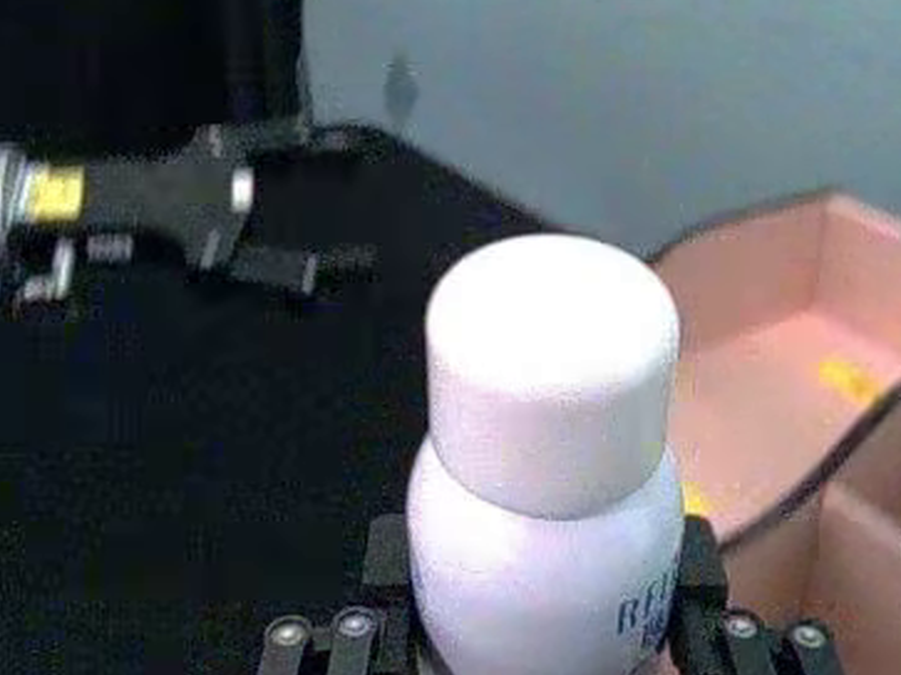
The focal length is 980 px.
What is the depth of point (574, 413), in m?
0.12
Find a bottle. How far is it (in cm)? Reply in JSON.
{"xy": [542, 490], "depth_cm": 12.2}
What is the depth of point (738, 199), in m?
0.57
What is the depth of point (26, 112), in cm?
92.3
